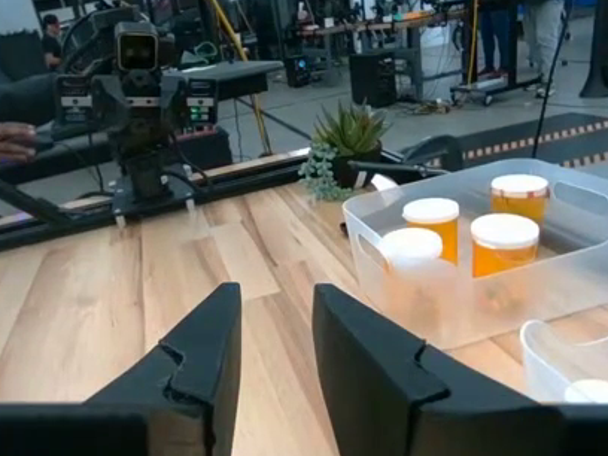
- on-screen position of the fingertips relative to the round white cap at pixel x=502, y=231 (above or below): Below
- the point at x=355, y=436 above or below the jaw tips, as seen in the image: Below
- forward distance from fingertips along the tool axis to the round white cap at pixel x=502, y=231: 23 centimetres
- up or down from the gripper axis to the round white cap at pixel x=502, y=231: Down
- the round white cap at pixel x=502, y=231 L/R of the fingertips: Right
